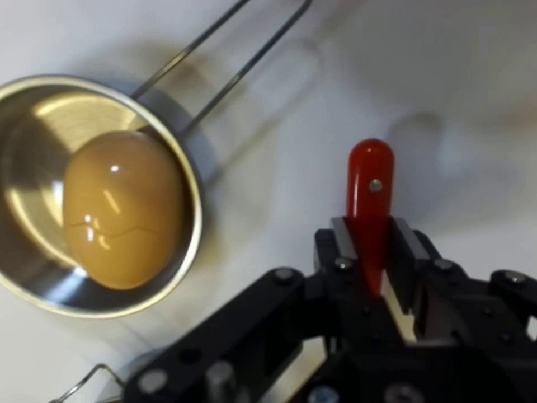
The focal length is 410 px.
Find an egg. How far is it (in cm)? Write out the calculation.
Pixel: (125, 188)
Edges: (124, 131), (124, 289)
Span in pixels = 289 - 131 = 158 px
Actual span ≈ 6.2 cm
Distance from the camera = focal length × actual span / span in pixels = 410 × 6.2 / 158 = 16.1 cm
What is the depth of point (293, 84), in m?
0.166
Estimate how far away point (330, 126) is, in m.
0.171
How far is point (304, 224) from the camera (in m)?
0.185
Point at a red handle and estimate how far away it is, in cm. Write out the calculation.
Pixel: (371, 161)
Edges: (346, 214), (389, 218)
Span in pixels = √((389 - 346)² + (218 - 214)²) = 43 px
Actual span ≈ 1.7 cm
Distance from the camera = focal length × actual span / span in pixels = 410 × 1.7 / 43 = 16.2 cm
